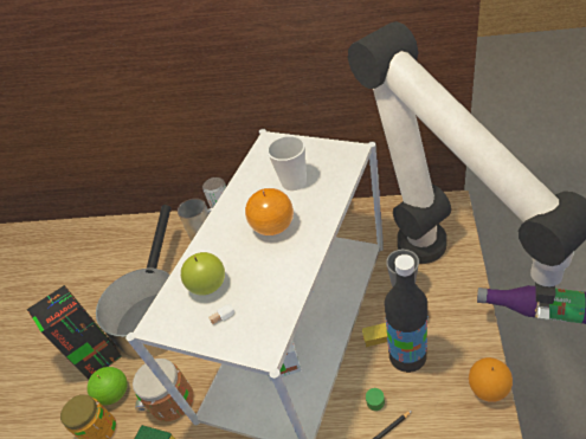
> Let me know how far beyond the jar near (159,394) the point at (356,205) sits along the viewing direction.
0.376 m.
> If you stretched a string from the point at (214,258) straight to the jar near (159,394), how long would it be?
0.324 m.
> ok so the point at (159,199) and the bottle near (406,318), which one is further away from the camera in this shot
The point at (159,199).
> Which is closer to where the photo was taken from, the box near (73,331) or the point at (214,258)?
The point at (214,258).
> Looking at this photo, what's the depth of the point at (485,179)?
0.870 m.
